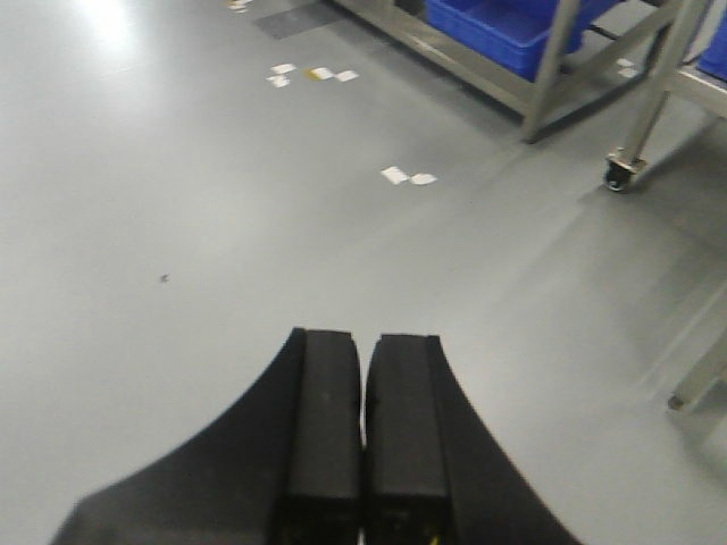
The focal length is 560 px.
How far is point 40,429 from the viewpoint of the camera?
42.49 inches

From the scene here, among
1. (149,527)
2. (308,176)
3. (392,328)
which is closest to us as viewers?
(149,527)

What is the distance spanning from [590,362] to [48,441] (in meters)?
1.088

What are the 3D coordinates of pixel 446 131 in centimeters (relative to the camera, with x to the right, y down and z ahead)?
(30.9, -37.4, 179.8)

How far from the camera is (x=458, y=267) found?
1.340 metres

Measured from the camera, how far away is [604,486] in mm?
1026

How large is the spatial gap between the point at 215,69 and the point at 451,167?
956 millimetres

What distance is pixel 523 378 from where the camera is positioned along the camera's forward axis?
1.164 m

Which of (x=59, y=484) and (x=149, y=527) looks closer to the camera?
(x=149, y=527)

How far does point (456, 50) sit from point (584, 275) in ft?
2.990

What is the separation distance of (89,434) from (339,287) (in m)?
0.576

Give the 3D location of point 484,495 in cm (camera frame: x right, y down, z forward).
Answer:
(1.9, 3.6, 8.1)

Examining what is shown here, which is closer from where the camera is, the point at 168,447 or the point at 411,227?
the point at 168,447

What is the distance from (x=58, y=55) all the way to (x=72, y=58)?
2.61 inches

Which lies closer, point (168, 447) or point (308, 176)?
point (168, 447)

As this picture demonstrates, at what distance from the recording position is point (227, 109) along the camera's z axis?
1.821 metres

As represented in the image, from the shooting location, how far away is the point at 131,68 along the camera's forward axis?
6.638 feet

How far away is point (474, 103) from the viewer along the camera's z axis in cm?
185.4

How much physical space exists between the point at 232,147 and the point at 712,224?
136.7 centimetres

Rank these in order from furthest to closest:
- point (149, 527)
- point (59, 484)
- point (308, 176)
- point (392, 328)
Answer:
point (308, 176) > point (392, 328) > point (59, 484) > point (149, 527)

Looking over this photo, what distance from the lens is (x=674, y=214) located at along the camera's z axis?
1.552 metres

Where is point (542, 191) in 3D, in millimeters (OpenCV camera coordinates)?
(532, -157, 1558)

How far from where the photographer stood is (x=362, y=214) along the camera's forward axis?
4.855 ft
